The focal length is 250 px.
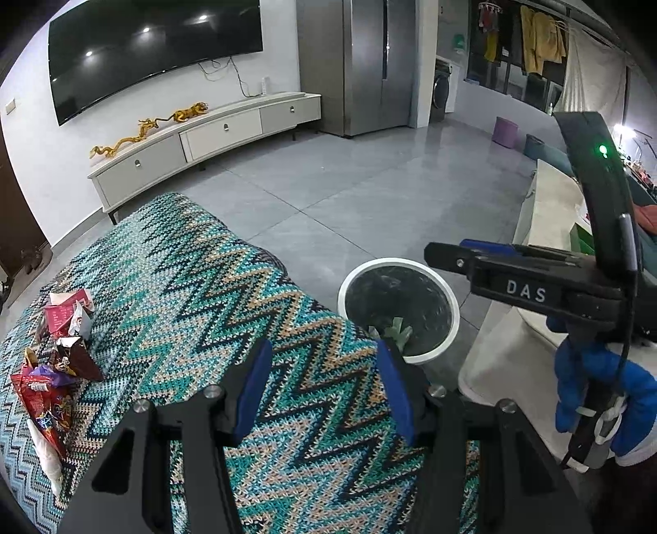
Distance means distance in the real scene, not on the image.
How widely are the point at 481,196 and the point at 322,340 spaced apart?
5.156 ft

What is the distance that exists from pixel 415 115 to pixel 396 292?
2.424 meters

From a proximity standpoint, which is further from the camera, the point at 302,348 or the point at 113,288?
the point at 113,288

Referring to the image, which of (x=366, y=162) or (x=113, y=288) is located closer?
(x=113, y=288)

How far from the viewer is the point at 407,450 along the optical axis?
13.5 centimetres

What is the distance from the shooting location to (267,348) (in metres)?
0.110

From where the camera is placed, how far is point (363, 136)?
6.371 feet

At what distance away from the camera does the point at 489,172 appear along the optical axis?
5.207 ft

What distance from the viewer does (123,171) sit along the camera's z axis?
3.436ft

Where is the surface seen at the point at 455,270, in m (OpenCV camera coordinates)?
(0.087, -0.004, 0.153)

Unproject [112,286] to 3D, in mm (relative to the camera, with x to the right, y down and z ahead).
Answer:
(-277, 13, 241)

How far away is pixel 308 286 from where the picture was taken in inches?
33.26

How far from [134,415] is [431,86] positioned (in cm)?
309.6

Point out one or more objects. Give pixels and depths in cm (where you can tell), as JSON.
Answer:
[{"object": "black liner", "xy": [442, 298], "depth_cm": 50.3}, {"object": "zigzag-knit cloth", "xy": [230, 296], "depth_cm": 22.6}, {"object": "pale stone-topped counter", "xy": [546, 206]}]

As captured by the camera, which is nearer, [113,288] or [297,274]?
[113,288]

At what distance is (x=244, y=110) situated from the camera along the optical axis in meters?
1.408

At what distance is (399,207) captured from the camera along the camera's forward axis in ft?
3.814

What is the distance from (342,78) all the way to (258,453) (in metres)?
2.127
